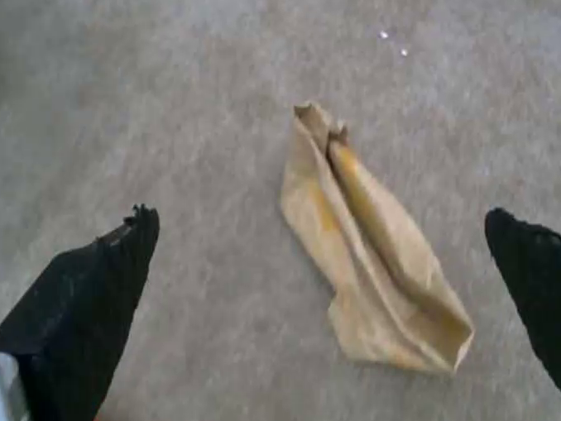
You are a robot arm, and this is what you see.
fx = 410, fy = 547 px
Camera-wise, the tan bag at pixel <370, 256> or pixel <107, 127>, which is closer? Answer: tan bag at pixel <370, 256>
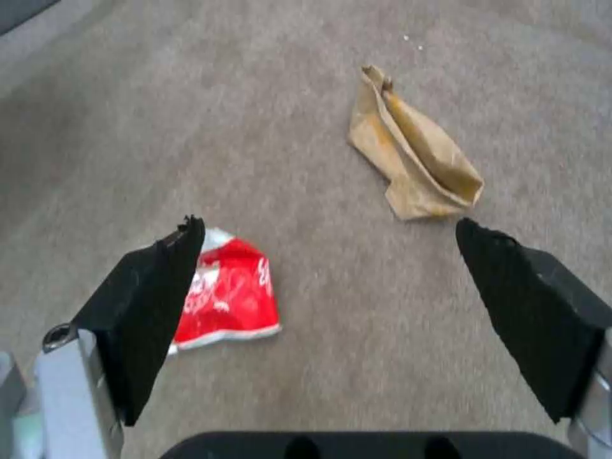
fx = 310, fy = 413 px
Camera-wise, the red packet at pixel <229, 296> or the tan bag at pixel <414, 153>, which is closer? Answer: red packet
